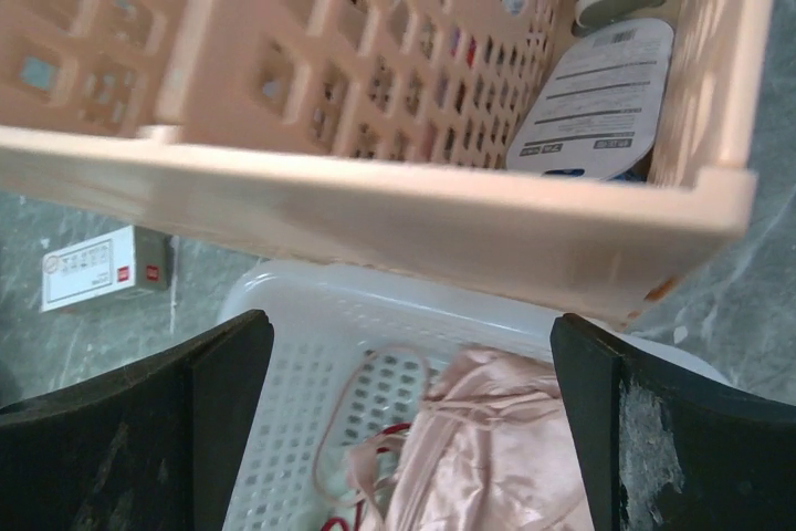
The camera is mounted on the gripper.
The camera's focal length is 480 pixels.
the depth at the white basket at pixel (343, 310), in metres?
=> About 0.294 m.
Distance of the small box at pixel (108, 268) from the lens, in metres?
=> The small box at pixel (108, 268) sits about 0.410 m away.
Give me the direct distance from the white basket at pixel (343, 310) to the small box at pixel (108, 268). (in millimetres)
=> Roughly 252 mm.
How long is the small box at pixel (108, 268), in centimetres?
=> It comes to about 11.9 cm.
